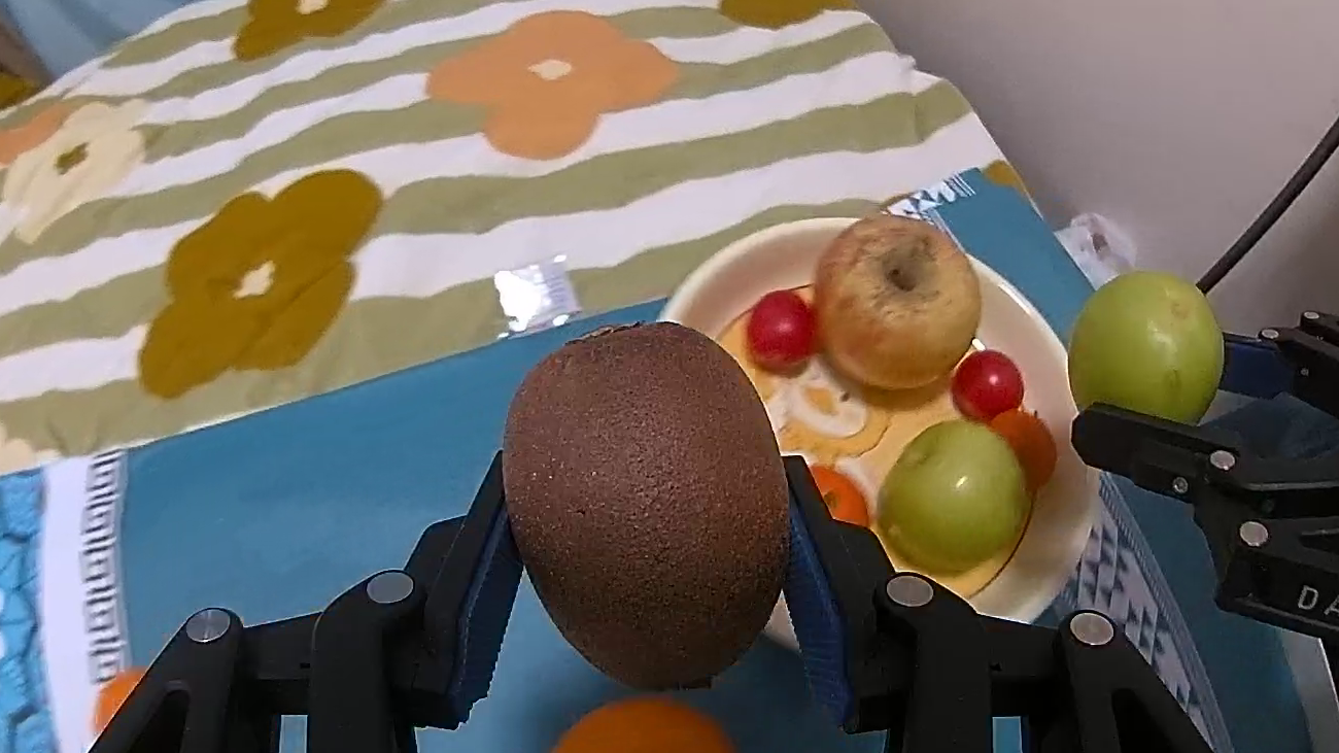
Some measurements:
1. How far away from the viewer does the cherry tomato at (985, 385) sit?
24.3 cm.
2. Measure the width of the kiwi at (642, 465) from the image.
4.3 cm.
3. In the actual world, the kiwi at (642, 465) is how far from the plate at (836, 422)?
18.6 cm.
